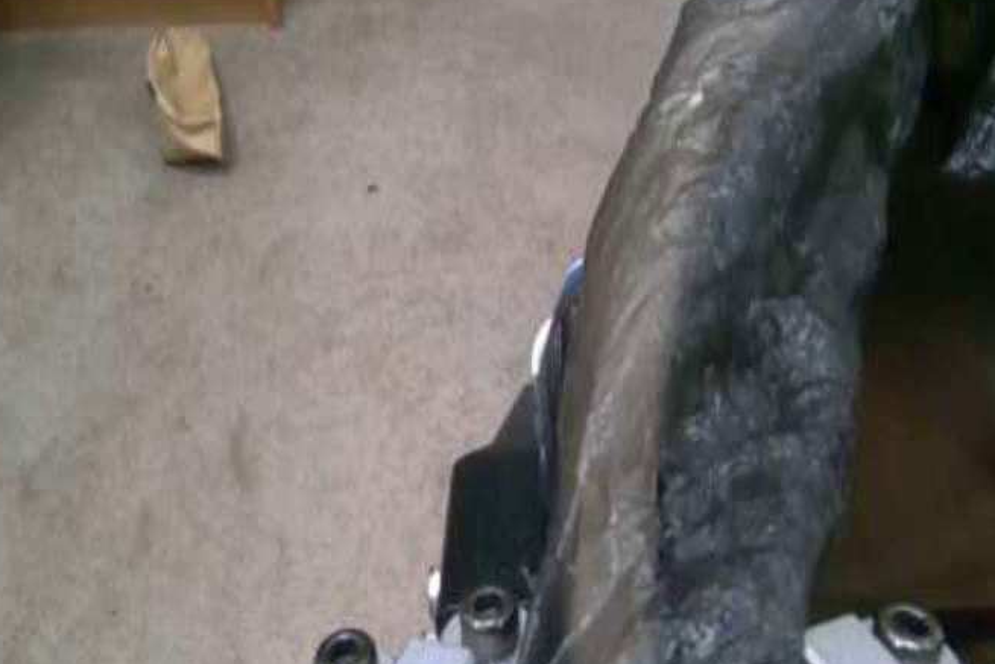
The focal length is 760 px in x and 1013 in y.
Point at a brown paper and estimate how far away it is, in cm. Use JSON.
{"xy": [176, 67], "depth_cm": 98.1}
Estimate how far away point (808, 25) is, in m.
0.13
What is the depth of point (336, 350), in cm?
78.8
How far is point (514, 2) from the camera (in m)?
1.27
